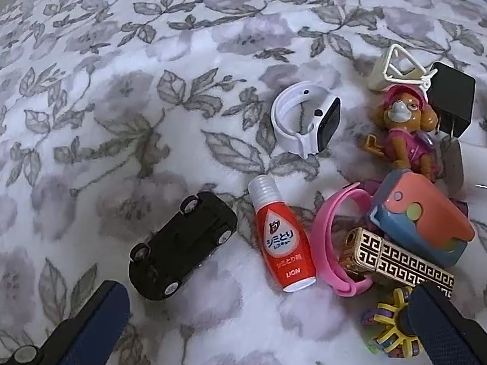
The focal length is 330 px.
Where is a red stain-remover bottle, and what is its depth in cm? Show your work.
Position in the image: (284, 245)
Edges: (259, 240), (300, 225)
Size in pixels = sqrt((300 - 259)^2 + (240 - 225)^2) = 44 px
Physical size: about 2.6 cm
Depth = focal length * physical size / size in pixels = 330 * 2.6 / 44 = 19.5 cm
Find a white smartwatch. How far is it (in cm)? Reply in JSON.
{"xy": [317, 124], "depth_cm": 21.3}
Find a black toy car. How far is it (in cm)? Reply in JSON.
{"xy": [203, 223], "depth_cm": 18.9}
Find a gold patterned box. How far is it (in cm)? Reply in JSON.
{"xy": [368, 255], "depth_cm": 16.4}
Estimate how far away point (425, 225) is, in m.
0.18
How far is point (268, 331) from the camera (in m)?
0.18
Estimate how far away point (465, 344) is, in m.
0.07
